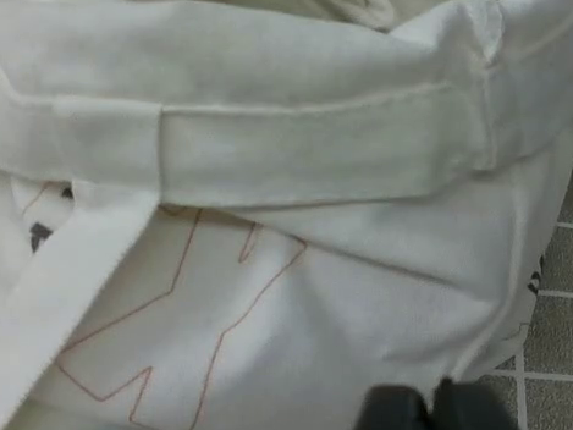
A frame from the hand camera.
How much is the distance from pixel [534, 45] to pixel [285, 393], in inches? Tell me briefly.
approx 4 in

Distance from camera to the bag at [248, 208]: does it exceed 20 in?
No

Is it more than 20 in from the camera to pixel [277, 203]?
No

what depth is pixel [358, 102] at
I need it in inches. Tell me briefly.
Close to 9 in.

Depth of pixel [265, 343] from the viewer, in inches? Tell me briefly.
The depth is 10 in.

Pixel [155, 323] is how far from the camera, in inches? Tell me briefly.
10 in, roughly.

